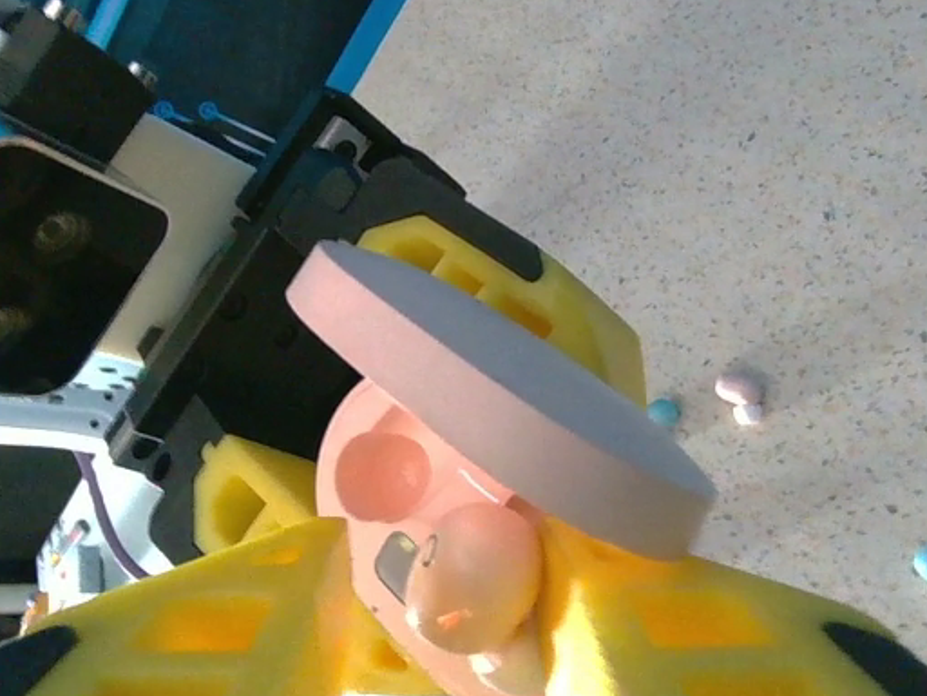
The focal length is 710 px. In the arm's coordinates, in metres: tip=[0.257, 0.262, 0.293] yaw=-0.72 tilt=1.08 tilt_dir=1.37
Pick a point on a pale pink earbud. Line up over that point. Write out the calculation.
Pale pink earbud: pixel (475, 579)
Where the gripper would land: (442, 551)
Gap right in the picture ≈ 0.010 m
Gap up in the picture ≈ -0.003 m
Picture right, in the arm's axes = (cos(yaw), sin(yaw)) = (cos(-0.72), sin(-0.72)) = (0.752, -0.659)
Picture up, in the arm's axes = (-sin(yaw), cos(yaw)) = (0.659, 0.752)
Move = gap right · picture right + gap up · picture up = 0.010 · (0.752, -0.659) + (-0.003) · (0.659, 0.752) = (0.006, -0.009) m
New position = tip + move = (0.257, 0.262) + (0.006, -0.009) = (0.263, 0.253) m
Length of the move = √(0.006² + (-0.009)²) = 0.011 m
Lined up already (within 0.02 m)? 0.011 < 0.02, so yes
